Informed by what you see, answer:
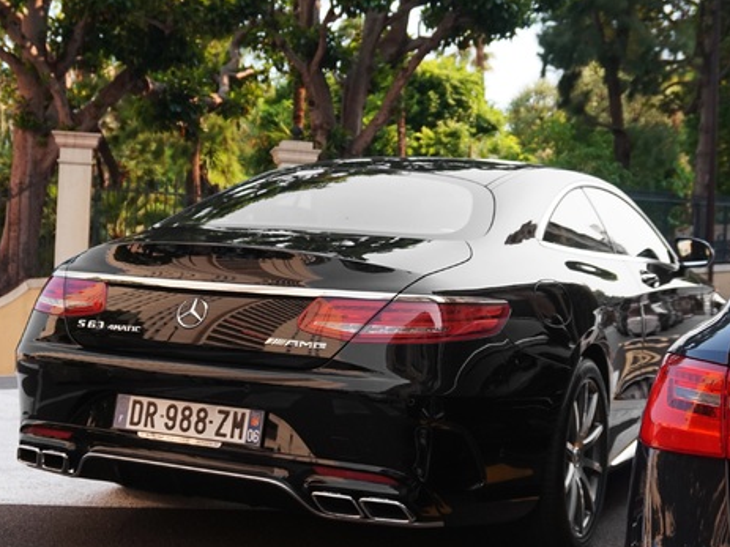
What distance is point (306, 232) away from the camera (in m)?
4.40

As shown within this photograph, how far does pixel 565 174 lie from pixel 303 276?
190 cm

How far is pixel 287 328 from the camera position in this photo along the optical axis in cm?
387

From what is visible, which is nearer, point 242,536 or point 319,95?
point 242,536

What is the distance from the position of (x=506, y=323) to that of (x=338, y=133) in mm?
15669

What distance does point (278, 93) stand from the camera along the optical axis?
42.1 meters

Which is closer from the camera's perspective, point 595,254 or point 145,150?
point 595,254

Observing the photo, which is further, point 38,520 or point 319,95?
point 319,95

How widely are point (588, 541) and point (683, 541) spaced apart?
2.37 meters

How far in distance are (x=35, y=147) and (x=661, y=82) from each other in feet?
85.5

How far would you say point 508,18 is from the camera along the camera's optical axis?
18545 mm

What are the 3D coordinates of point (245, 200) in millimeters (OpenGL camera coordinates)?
(-475, 287, -5048)

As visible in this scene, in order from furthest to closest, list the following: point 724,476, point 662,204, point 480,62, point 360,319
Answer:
point 480,62 → point 662,204 → point 360,319 → point 724,476

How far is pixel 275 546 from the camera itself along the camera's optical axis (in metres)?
4.66

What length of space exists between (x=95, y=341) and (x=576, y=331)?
5.49ft

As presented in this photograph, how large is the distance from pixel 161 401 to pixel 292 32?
16219 mm

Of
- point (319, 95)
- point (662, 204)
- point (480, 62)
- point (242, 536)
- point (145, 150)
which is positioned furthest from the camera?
point (480, 62)

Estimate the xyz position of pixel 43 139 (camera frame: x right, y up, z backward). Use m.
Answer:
(-4.88, 2.03, -19.32)

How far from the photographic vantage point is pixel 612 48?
4017 centimetres

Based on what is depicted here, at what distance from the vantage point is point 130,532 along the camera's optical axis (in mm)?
4791

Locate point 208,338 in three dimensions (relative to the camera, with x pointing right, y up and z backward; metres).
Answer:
(-0.48, -0.20, -3.94)

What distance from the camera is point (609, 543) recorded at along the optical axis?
16.2 ft

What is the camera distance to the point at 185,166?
34350 millimetres
